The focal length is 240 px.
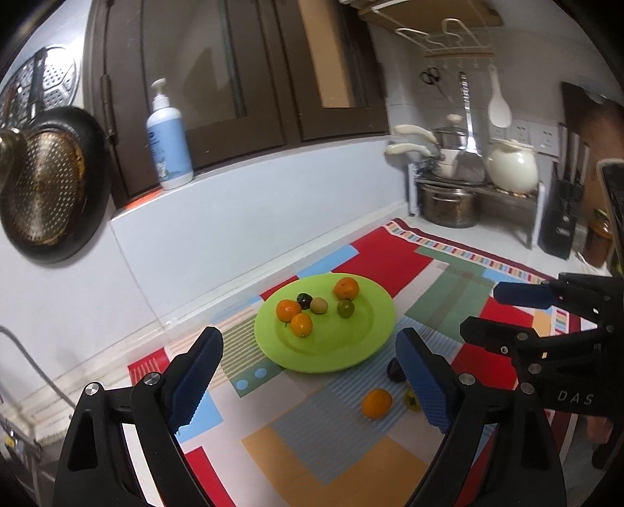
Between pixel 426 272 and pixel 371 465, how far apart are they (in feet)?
1.194

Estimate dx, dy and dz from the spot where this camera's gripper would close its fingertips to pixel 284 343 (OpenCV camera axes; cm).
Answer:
(-3.7, 8.0, 20.7)

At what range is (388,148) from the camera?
0.546 metres

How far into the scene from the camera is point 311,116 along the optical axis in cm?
47.8

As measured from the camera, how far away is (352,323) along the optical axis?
0.356m

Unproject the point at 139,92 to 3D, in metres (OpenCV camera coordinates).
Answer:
(-0.294, -0.298, 0.250)

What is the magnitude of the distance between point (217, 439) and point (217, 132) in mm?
491

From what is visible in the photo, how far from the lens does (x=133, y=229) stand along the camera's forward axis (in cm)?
28.6

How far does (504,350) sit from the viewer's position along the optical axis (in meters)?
0.096

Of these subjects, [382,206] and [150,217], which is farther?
[382,206]

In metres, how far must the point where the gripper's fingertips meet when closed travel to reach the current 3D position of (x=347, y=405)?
0.178

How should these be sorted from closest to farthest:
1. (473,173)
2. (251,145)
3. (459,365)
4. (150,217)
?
(459,365) < (150,217) < (251,145) < (473,173)

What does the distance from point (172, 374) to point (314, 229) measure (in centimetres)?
45.2

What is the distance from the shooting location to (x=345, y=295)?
387 mm

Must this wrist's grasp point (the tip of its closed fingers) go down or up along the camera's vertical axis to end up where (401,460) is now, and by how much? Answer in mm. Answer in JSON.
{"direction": "down", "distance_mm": 163}

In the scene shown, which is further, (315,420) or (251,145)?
(251,145)

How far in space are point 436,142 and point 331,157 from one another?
12.57 inches

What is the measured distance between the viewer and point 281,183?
1.382 ft

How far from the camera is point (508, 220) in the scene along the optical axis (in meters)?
0.567

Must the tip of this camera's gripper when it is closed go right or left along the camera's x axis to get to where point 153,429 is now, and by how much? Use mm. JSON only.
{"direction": "left", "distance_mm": 44}

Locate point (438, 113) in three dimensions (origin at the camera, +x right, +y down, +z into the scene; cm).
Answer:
(40.3, -47.3, 55.7)

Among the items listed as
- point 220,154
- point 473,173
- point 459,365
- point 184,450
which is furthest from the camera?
point 473,173

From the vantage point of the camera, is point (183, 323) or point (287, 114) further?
point (287, 114)

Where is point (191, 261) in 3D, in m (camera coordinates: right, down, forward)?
(-0.195, -0.005, 0.362)

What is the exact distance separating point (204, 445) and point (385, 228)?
60.2 centimetres

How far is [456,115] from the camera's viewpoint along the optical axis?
0.479m

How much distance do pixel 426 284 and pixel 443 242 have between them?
0.189m
